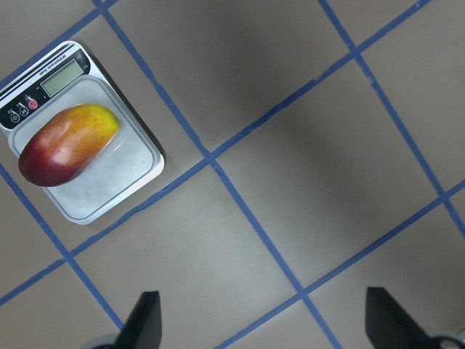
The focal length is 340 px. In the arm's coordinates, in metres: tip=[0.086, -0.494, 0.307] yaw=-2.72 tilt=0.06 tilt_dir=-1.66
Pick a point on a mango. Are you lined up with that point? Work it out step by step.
Mango: pixel (57, 154)
Going straight down, the gripper lands at: (239, 203)
Error right in the image ~ -0.200 m
Error up in the image ~ 0.072 m
Image right, in the arm's axes = (cos(yaw), sin(yaw)) = (cos(-2.72), sin(-2.72)) = (-0.912, -0.409)
Image up, in the arm's axes = (-sin(yaw), cos(yaw)) = (0.409, -0.912)
Move = error right * image right + error up * image up = -0.200 * (-0.912, -0.409) + 0.072 * (0.409, -0.912) = (0.212, 0.016) m
Target = tip + move = (0.086, -0.494) + (0.212, 0.016) = (0.298, -0.478) m
Distance to move = sqrt(0.212**2 + 0.016**2) = 0.213 m
Lined up (within 0.02 m)? 0.213 >= 0.02, so no
